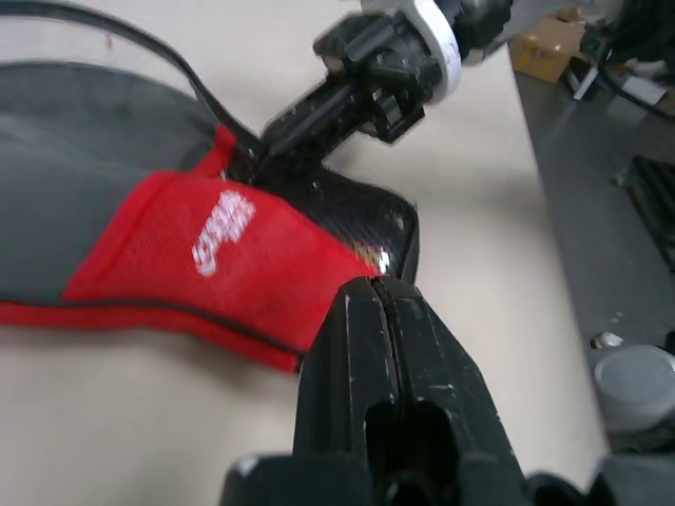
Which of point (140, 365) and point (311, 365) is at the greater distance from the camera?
Point (140, 365).
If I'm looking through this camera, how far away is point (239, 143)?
214 millimetres.
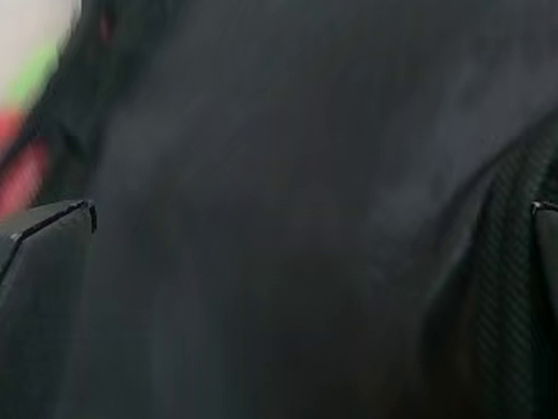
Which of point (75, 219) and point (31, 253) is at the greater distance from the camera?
Point (75, 219).
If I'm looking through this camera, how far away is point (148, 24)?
239 millimetres.
